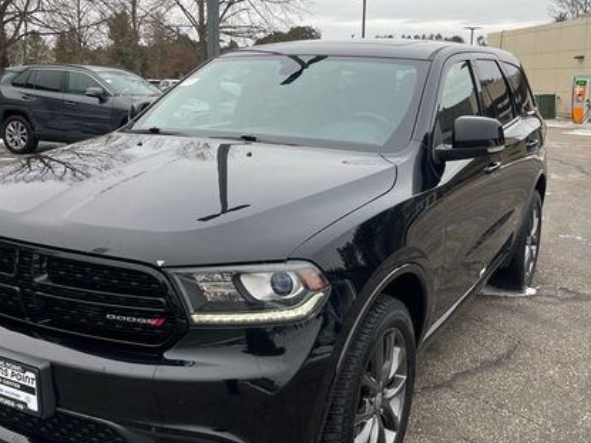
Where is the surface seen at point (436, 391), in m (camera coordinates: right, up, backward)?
(0.75, -0.91, -3.75)

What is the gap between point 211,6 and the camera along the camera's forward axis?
10.5 metres

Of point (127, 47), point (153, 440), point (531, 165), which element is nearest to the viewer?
point (153, 440)

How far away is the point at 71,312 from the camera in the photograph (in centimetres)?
229

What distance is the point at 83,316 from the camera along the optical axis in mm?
2275

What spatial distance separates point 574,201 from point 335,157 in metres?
7.63

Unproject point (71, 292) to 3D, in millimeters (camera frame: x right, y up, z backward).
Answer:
(-736, -234, -2278)

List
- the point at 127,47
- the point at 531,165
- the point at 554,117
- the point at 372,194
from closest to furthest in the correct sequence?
the point at 372,194 < the point at 531,165 < the point at 554,117 < the point at 127,47

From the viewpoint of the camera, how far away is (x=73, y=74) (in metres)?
13.1

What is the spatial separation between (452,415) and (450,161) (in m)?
1.26

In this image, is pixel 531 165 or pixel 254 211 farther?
pixel 531 165

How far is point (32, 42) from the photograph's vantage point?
41.9 m

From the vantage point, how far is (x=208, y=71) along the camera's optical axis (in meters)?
4.31

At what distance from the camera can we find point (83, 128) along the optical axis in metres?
12.8

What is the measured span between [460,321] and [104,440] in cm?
309

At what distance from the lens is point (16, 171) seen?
3.04 meters

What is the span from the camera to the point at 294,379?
216 cm

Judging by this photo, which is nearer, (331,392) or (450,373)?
(331,392)

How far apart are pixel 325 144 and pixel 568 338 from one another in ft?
7.73

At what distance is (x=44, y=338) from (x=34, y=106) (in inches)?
464

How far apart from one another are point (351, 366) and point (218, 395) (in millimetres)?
521

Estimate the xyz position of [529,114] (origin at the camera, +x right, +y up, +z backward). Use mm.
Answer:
(1874, 858, -5638)

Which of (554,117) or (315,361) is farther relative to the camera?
(554,117)
